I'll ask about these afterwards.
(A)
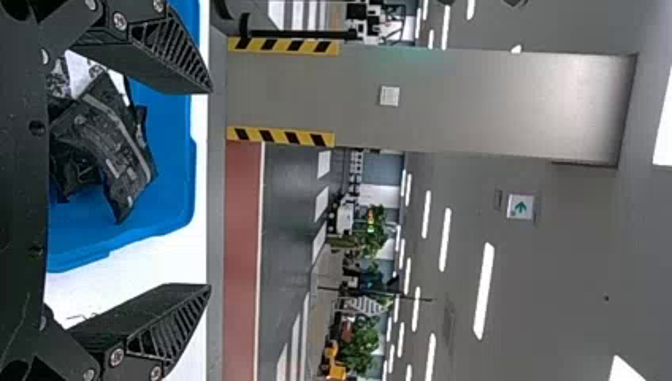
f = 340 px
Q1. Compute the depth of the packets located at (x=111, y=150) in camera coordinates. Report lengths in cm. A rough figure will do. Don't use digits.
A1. Thirty-three centimetres.

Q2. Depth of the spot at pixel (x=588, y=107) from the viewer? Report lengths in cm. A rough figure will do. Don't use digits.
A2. Two hundred twenty-two centimetres.

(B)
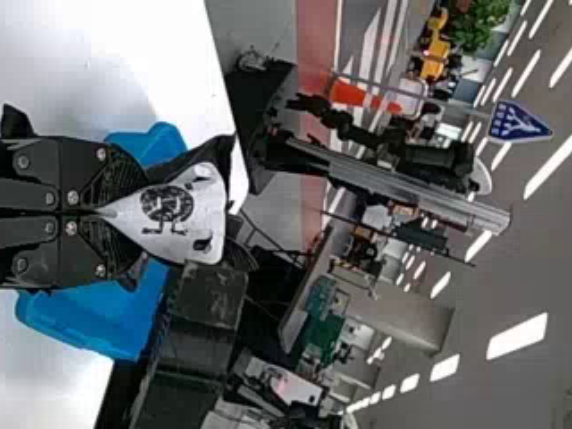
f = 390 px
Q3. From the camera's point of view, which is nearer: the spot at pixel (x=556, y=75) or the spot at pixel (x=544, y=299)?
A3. The spot at pixel (x=544, y=299).

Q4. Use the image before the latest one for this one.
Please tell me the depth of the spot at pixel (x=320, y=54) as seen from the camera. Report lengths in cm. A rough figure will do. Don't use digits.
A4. Two hundred thirty-eight centimetres.

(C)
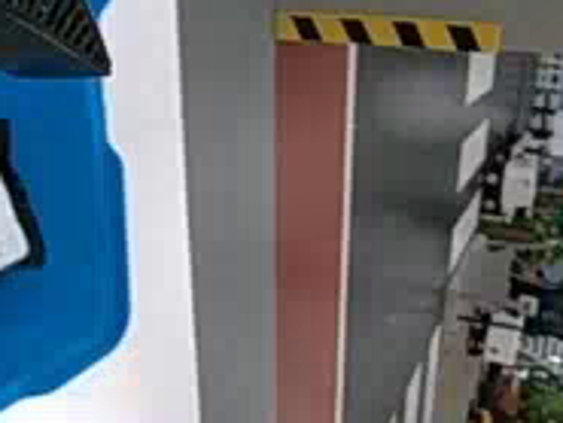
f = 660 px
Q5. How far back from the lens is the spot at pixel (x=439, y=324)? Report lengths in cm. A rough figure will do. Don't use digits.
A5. Six hundred ninety-seven centimetres.

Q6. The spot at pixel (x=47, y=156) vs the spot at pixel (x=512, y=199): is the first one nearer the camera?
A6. Yes.

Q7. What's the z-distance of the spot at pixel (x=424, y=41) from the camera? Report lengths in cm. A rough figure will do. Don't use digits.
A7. Two hundred twenty-five centimetres.

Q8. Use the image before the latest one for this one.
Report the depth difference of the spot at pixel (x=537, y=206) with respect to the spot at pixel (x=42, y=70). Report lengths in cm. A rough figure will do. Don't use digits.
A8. Four hundred seventy-two centimetres.

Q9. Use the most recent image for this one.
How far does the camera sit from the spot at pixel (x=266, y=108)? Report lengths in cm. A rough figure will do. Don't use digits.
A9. Two hundred fifty-one centimetres.

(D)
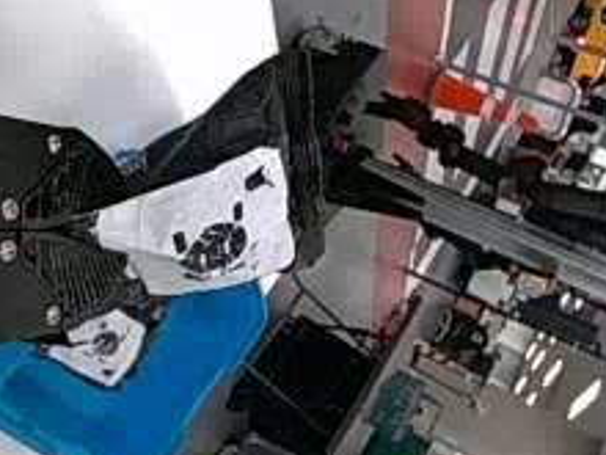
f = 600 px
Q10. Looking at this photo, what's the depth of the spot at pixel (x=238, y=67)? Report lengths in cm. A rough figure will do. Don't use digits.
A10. Fifty-seven centimetres.

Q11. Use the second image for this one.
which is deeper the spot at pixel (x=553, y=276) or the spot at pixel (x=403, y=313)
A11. The spot at pixel (x=403, y=313).

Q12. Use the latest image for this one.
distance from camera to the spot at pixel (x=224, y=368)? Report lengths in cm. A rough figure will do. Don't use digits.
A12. Sixty-seven centimetres.

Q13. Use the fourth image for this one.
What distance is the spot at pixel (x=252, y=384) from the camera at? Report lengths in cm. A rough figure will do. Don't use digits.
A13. Two hundred ninety-three centimetres.

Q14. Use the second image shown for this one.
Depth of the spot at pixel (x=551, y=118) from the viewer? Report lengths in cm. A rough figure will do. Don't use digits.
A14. Five hundred ninety-nine centimetres.

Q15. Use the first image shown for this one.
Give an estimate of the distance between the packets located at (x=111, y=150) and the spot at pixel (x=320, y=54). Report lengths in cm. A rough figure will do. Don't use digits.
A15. Two hundred twenty-four centimetres.

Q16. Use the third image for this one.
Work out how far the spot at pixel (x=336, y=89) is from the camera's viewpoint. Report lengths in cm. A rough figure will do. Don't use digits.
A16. Three hundred thirty-one centimetres.

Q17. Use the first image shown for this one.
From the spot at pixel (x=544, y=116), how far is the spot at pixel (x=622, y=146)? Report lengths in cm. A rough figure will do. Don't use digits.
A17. Fifty-three centimetres.

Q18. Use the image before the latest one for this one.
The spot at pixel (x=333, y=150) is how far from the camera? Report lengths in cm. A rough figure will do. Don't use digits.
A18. Three hundred thirty-five centimetres.

